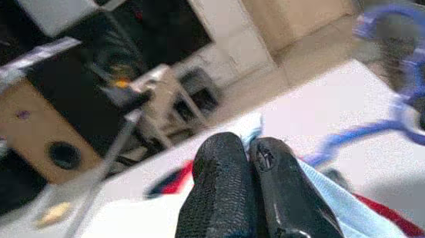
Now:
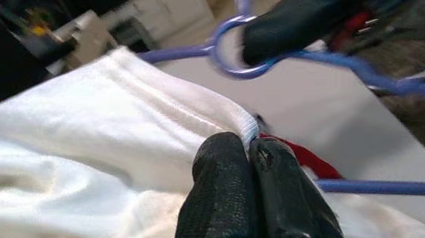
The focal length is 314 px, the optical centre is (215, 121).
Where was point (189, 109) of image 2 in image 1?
hidden
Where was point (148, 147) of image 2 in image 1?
hidden
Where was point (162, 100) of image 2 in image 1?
hidden
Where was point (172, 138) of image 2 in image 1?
hidden
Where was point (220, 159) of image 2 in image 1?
on the gripper
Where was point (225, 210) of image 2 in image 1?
on the gripper
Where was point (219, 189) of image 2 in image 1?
on the gripper
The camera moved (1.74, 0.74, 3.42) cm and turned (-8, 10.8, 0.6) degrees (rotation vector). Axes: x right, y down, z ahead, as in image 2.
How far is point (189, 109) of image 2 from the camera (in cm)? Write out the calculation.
Match in image 1: hidden, so can't triangulate
Depth by eye ~ 10.9 cm
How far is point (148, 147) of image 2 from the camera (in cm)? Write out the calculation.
Match in image 1: hidden, so can't triangulate
Depth by eye ~ 11.2 cm
